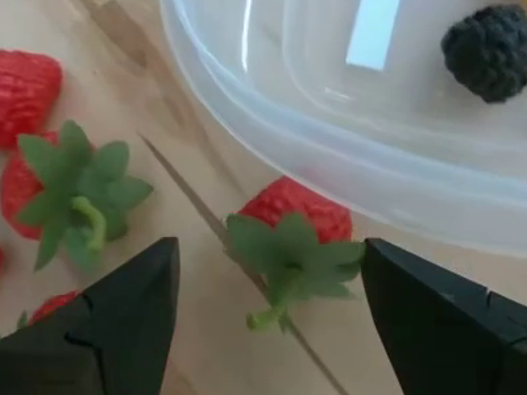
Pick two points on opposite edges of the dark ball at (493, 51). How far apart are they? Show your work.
Actual size ≈ 2.6 cm
Endpoints: (471, 14), (518, 93)
Size in the image = sqrt((518 - 471)^2 + (93 - 14)^2) = 92 px
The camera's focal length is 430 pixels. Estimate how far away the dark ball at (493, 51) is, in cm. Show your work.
Depth = focal length * actual size / size in the image = 430 * 2.6 / 92 = 12.2 cm
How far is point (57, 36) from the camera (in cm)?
15.2
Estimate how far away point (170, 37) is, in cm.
14.6
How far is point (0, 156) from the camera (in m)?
0.144
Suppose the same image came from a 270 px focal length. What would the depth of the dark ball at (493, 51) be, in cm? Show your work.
Depth = focal length * actual size / size in the image = 270 * 2.6 / 92 = 7.6 cm
